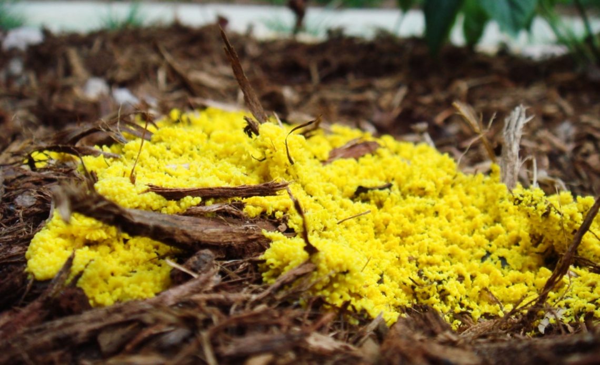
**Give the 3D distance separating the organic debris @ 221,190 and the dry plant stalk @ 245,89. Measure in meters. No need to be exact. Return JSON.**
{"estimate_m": 0.06}

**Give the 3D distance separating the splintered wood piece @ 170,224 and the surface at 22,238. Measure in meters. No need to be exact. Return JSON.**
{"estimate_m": 0.06}

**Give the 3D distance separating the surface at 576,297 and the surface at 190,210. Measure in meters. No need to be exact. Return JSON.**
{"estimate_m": 0.16}

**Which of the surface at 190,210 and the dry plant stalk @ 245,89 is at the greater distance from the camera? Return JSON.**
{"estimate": "dry plant stalk @ 245,89"}

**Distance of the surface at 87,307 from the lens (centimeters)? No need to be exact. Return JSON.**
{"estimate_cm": 24}

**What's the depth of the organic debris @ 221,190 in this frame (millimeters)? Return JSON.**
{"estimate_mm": 274}

